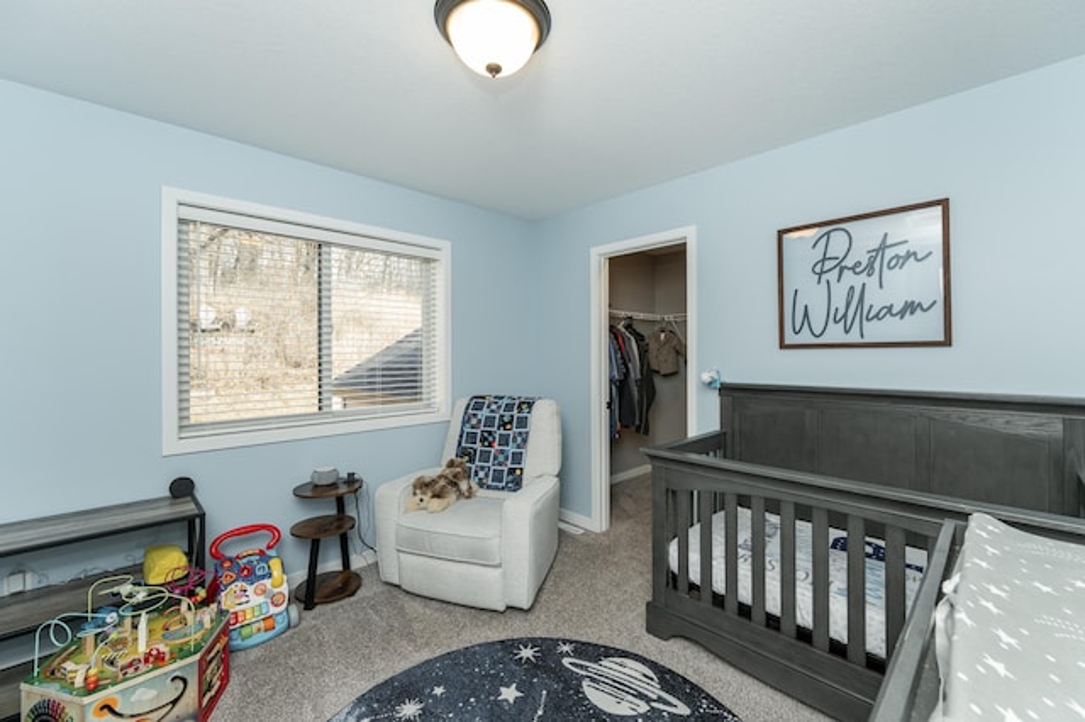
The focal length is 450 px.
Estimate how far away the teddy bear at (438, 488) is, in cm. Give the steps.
Opposite edges: (407, 506), (472, 478)
Real size ≈ 38.2 cm
Size in pixels = √((472 - 407)² + (506 - 478)²) = 71 px
Depth = focal length · real size / size in pixels = 450 · 38.2 / 71 = 242.1 cm
